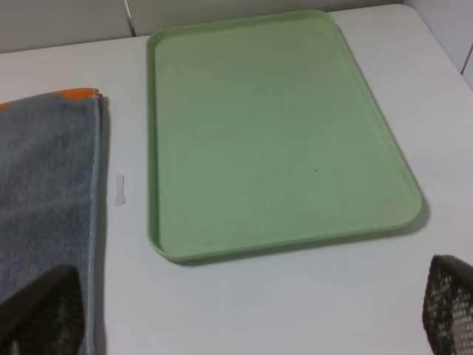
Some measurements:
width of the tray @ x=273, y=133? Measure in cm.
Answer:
26.6 cm
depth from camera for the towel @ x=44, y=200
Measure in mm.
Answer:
458 mm
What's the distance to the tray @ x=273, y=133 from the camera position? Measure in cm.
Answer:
51.4 cm
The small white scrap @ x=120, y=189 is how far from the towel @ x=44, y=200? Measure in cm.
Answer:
7.4 cm
